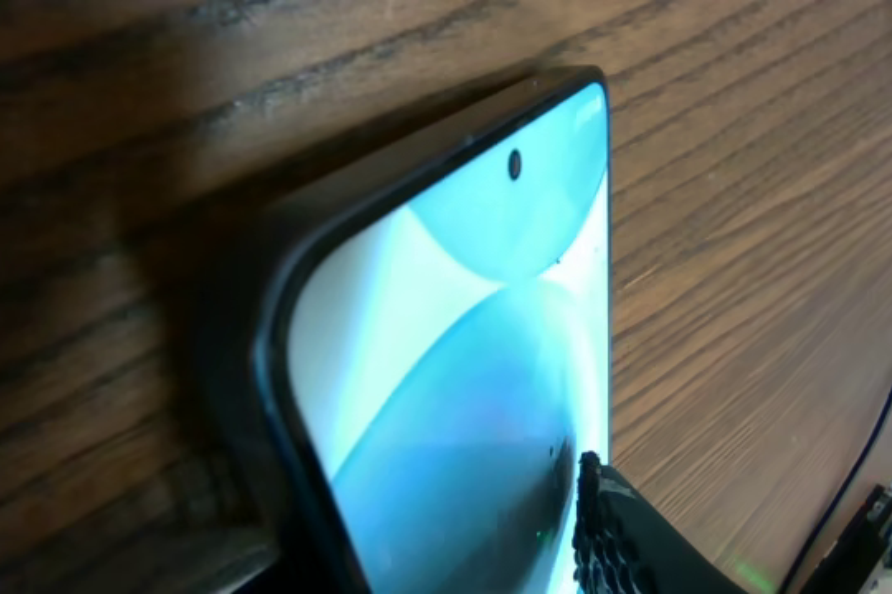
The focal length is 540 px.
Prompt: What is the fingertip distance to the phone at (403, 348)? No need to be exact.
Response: Roughly 5 cm.

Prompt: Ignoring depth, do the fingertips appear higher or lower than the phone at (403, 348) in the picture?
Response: Lower.

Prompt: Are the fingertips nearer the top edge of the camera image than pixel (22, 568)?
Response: Yes.

